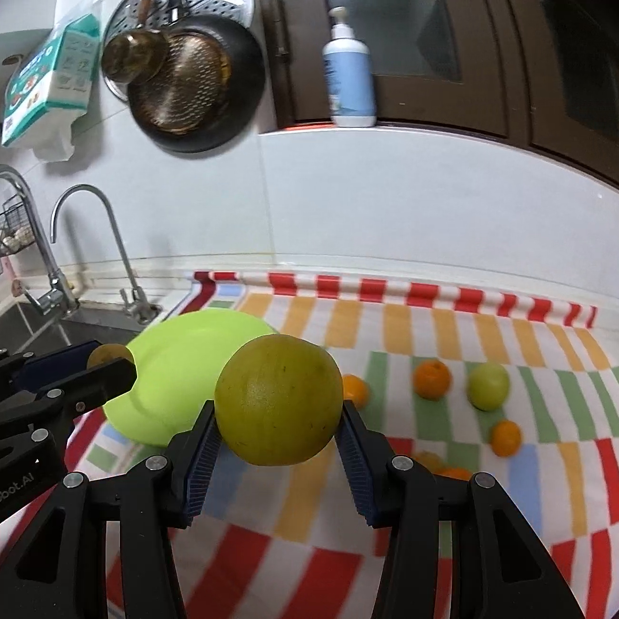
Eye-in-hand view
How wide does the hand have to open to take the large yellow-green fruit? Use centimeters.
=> 4.5 centimetres.
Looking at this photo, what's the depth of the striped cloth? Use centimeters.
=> 30.5 centimetres.
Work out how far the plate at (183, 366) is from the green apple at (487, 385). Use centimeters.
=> 33.5 centimetres.
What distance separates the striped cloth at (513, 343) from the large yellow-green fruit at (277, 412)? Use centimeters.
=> 38.6 centimetres.
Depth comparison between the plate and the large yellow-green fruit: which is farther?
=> The plate.
